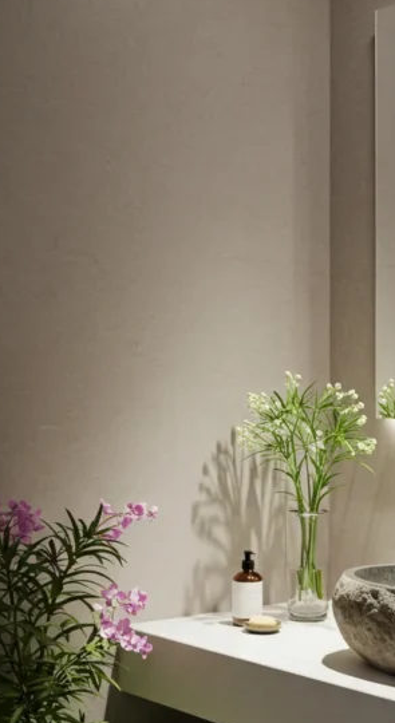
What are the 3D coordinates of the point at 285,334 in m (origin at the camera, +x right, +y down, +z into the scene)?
(0.23, -0.07, 3.21)

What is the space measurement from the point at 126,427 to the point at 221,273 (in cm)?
46

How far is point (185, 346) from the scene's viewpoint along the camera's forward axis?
302 cm

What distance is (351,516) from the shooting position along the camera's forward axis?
3.19m

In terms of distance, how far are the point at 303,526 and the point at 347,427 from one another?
10.3 inches

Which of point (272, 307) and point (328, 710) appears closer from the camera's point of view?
point (328, 710)

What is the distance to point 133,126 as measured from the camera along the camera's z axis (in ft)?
9.65

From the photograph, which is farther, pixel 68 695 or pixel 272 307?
pixel 272 307

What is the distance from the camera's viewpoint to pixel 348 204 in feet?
10.6

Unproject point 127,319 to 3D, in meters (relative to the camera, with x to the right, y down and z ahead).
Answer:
(-0.16, -0.10, 2.93)

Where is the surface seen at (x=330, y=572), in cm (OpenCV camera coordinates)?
(35, 56, 328)

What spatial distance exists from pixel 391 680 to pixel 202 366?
988mm

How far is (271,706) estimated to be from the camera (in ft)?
8.18

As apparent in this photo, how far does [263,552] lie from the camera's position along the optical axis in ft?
10.4

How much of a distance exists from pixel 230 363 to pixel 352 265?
418mm

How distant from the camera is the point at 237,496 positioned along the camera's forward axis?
3.12 metres

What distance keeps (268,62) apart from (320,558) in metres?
1.28

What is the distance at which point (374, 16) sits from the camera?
3.16 m

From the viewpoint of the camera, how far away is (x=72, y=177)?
9.35 ft

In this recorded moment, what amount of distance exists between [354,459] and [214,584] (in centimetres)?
47
